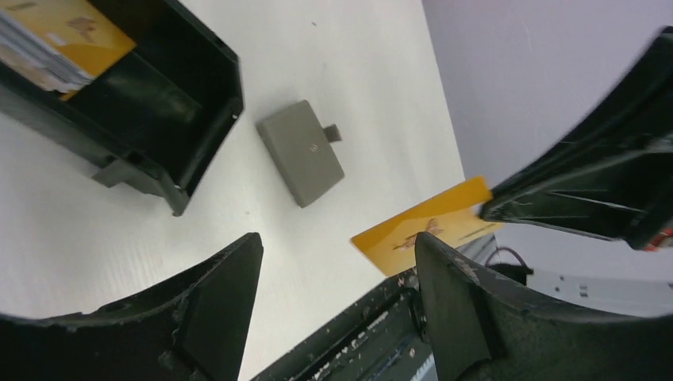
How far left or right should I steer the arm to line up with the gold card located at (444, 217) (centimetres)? 6.4 cm right to line up with the gold card located at (444, 217).
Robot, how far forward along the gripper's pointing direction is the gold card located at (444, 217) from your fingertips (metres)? Still 0.039 m.
